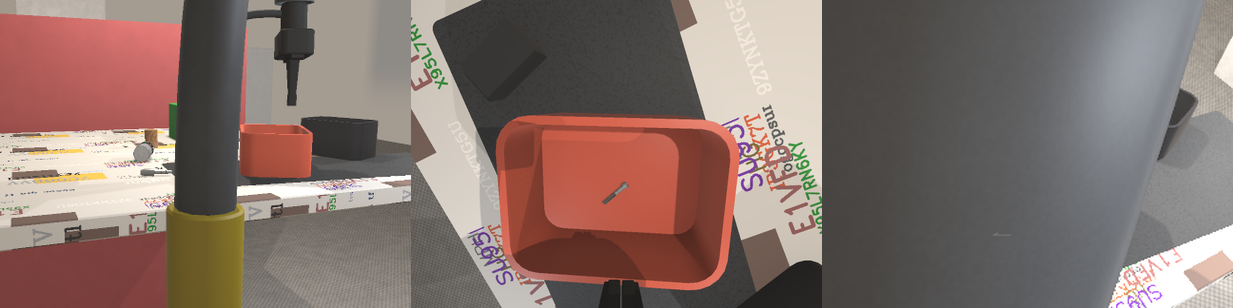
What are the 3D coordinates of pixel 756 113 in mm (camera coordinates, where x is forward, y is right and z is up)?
(227, 125, 36)

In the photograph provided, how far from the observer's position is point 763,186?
0.24 meters

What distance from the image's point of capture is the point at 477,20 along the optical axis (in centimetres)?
23.0

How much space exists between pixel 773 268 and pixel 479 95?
33.7cm

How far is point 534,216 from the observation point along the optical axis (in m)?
0.23

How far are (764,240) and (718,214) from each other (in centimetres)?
10.7

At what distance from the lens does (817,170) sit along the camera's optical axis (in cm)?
23.2

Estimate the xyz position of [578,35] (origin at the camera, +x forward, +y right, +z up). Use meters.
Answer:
(0.226, -0.034, 0.105)

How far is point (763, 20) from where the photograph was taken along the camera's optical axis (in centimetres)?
21.3

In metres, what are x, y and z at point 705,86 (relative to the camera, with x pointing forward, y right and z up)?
(0.226, 0.079, 0.061)

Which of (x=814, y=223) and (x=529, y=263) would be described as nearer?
(x=529, y=263)

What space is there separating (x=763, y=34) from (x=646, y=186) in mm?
166

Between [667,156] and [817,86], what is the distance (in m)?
0.14

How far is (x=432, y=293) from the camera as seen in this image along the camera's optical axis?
116.1 centimetres

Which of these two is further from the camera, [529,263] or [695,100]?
[695,100]

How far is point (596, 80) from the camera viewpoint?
23.2 cm

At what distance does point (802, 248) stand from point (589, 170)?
0.22 metres

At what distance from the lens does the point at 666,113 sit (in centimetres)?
23.3

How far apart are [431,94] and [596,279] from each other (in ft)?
0.76

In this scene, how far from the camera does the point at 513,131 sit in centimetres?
17.4
